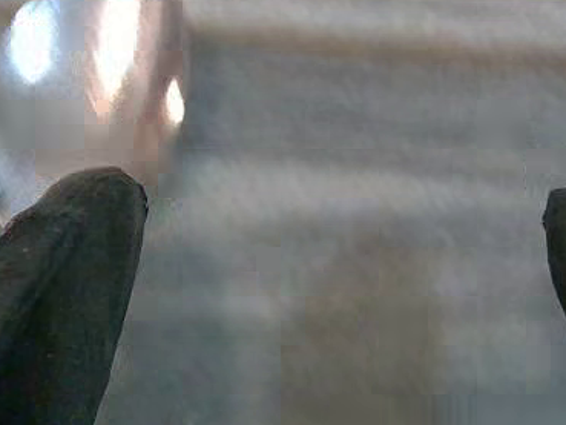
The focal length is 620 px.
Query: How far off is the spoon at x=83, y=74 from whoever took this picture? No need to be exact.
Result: Somewhere near 12cm.
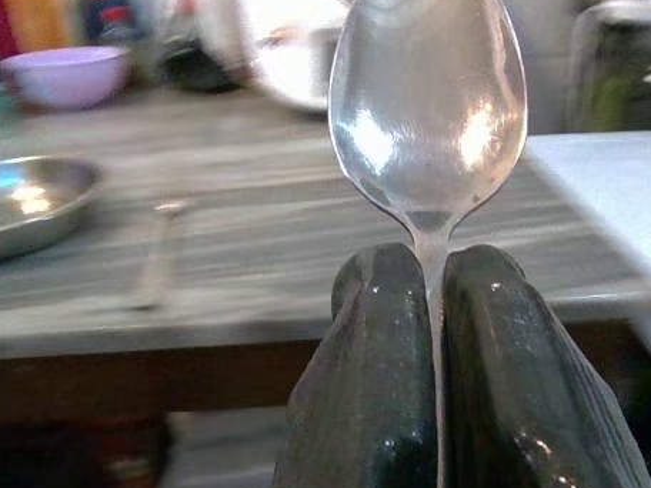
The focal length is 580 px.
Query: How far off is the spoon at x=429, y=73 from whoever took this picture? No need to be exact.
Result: Somewhere near 12cm.
